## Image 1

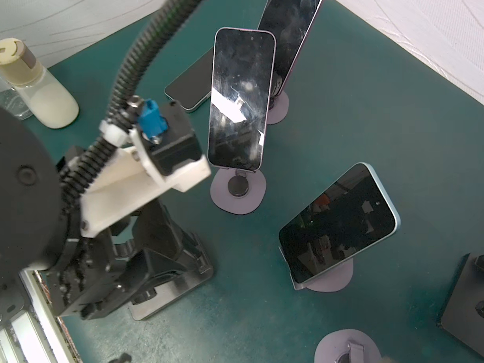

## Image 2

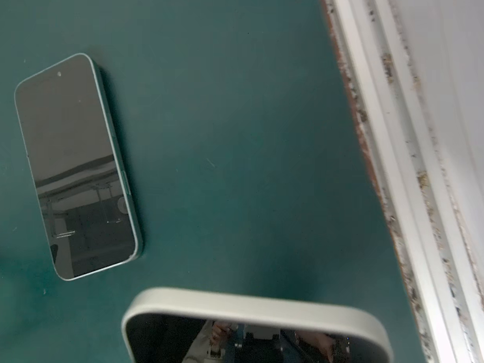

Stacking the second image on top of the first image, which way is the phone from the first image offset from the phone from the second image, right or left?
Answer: right
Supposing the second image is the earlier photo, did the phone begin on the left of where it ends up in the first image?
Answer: yes
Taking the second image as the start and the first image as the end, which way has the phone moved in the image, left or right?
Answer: right
